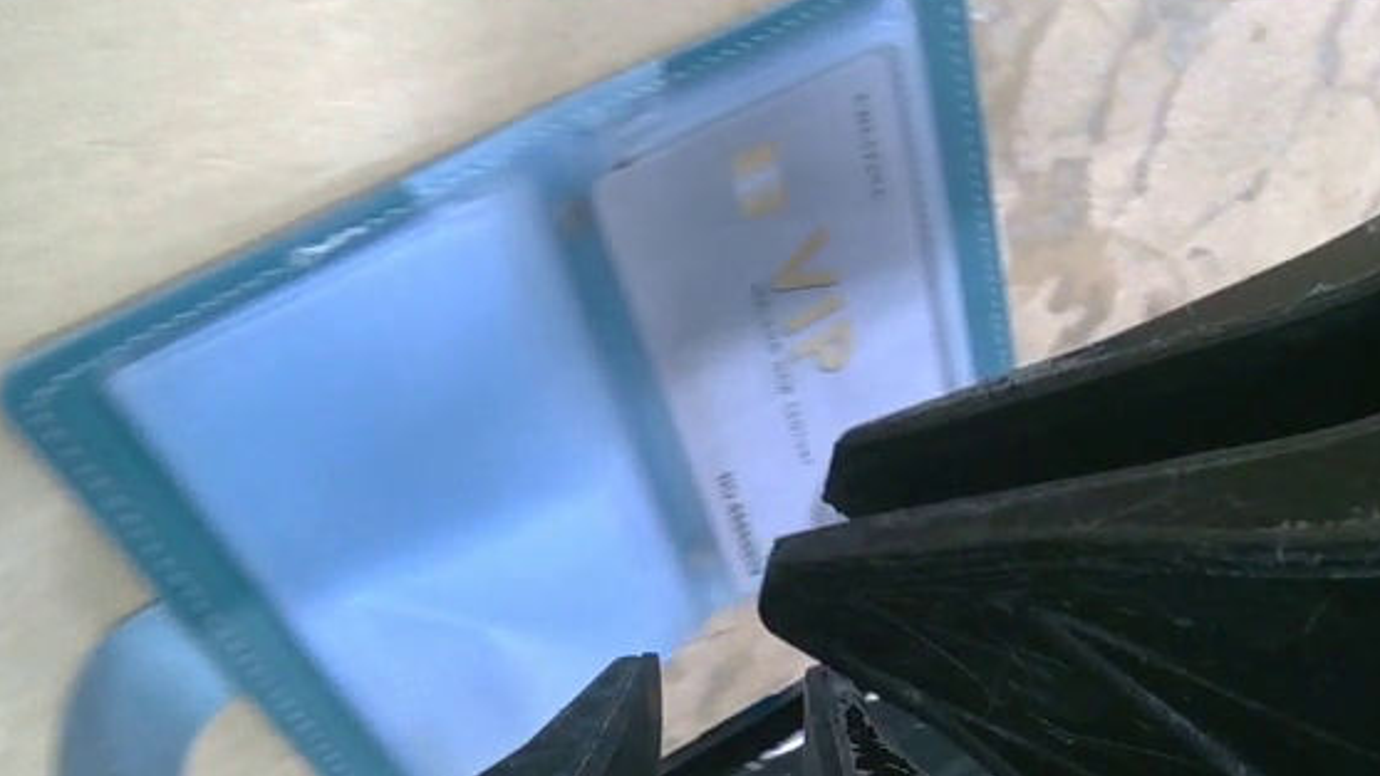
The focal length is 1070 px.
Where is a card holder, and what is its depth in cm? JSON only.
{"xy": [439, 442], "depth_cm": 15.8}
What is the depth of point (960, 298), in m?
0.208
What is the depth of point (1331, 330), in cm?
11.0
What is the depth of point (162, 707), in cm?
15.9
